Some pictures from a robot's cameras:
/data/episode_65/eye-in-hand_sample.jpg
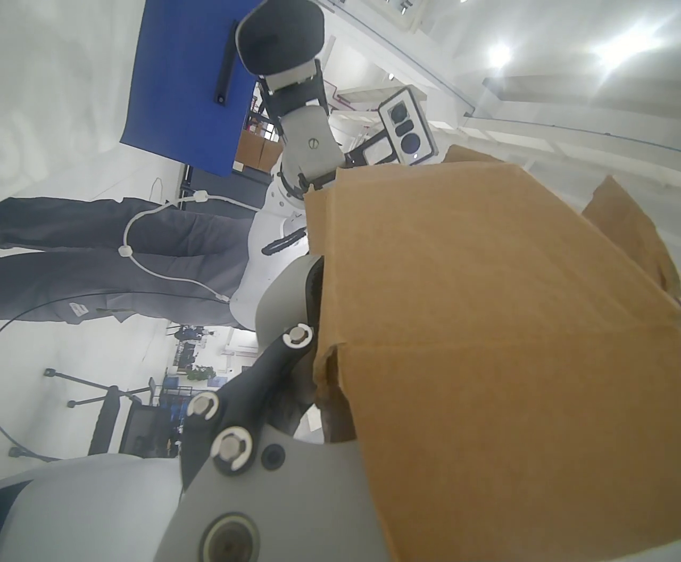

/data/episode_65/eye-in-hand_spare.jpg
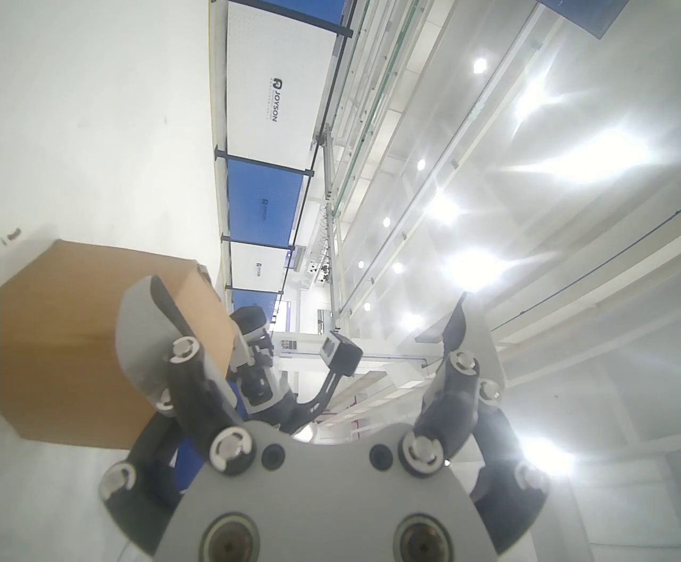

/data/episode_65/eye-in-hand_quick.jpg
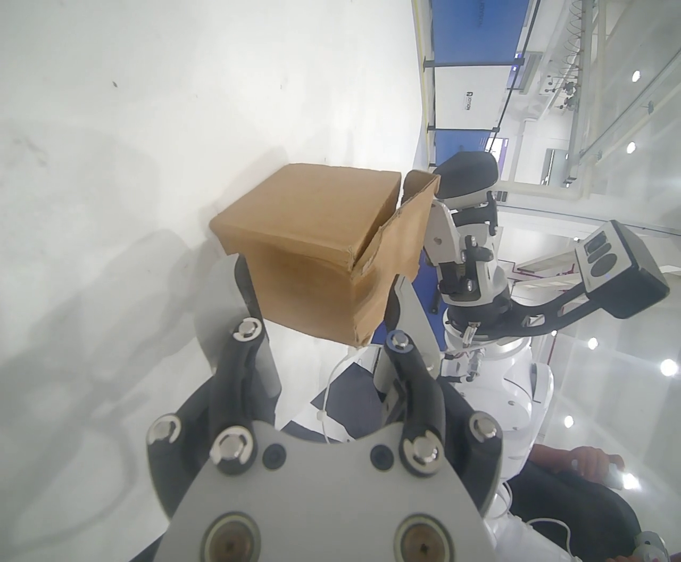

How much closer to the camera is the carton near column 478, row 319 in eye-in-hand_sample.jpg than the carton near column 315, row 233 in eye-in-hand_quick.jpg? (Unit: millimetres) 49 mm.
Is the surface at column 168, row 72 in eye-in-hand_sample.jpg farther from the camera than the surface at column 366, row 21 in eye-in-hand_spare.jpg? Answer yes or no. No.
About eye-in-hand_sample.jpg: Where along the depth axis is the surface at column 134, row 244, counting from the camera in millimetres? 826 mm.
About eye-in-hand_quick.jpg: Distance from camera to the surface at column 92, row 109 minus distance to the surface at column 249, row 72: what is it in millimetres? -55 mm.
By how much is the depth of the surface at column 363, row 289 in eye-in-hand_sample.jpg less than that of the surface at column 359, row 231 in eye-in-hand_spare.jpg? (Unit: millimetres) 6555 mm.
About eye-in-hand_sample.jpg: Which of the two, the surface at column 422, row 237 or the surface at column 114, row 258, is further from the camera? The surface at column 114, row 258.
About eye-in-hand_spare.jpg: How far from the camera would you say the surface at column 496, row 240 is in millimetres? 4472 mm.
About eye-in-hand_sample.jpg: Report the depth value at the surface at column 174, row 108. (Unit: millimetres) 451 mm.
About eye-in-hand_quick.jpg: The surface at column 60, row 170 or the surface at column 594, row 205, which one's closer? The surface at column 60, row 170.
